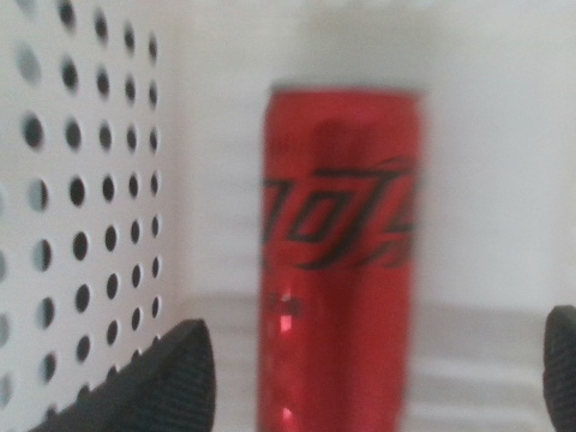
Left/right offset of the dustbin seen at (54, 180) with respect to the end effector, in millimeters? Roughly 88 mm left.
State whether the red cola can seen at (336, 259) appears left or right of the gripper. Left, judging by the image.
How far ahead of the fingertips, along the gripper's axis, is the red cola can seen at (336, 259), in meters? 0.066 m in the pointing direction.
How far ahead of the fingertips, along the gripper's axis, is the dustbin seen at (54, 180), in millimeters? 42 mm forward.
